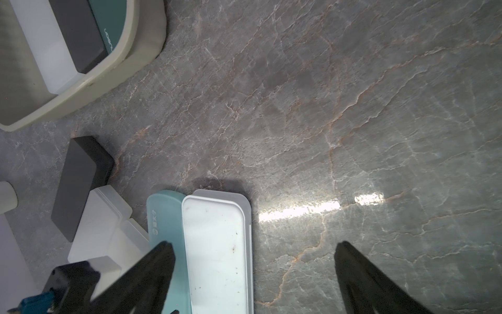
Question: From the jaws, how far left or right is the teal case at pixel [163, 202]? A rough figure will do.
Answer: left by 13 centimeters

